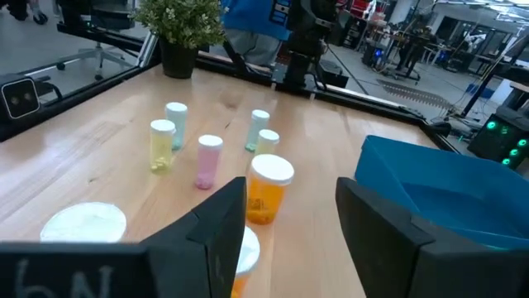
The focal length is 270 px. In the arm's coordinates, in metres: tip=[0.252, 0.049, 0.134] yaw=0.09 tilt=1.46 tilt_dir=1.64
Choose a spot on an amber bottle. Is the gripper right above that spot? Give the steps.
Amber bottle: at (269, 189)
Where the gripper would land: below the image
Gap right in the image ≈ 0.014 m
Gap up in the image ≈ 0.133 m
Image right, in the arm's axes = (cos(yaw), sin(yaw)) = (cos(0.09), sin(0.09)) = (0.996, 0.090)
Image up, in the arm's axes = (-sin(yaw), cos(yaw)) = (-0.090, 0.996)
Move = gap right × image right + gap up × image up = 0.014 × (0.996, 0.090) + 0.133 × (-0.090, 0.996) = (0.002, 0.134) m
Goal = tip + move = (0.252, 0.049) + (0.002, 0.134) = (0.254, 0.183) m
Length of the move = √(0.002² + 0.134²) = 0.134 m
Lined up (within 0.02 m)? 0.134 ≥ 0.02, so no
